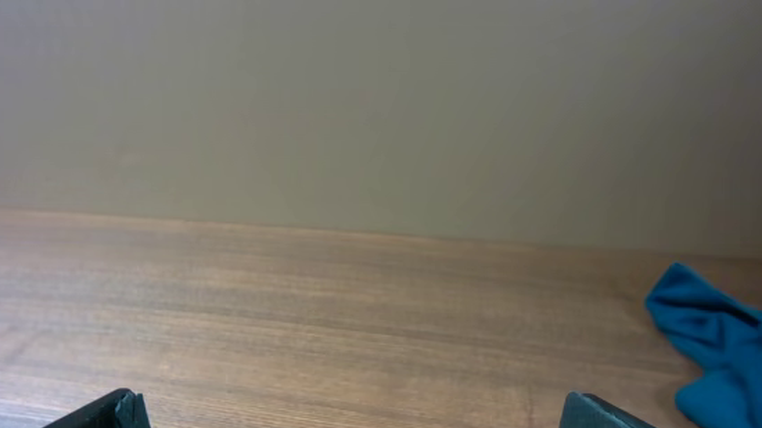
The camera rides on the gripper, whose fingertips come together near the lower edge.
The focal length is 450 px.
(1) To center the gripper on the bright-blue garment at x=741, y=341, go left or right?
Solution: Right.
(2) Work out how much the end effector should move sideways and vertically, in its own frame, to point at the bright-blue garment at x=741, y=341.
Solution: Right: 31.6 cm, down: 15.0 cm.
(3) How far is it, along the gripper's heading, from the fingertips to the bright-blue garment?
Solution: Roughly 23.1 cm.
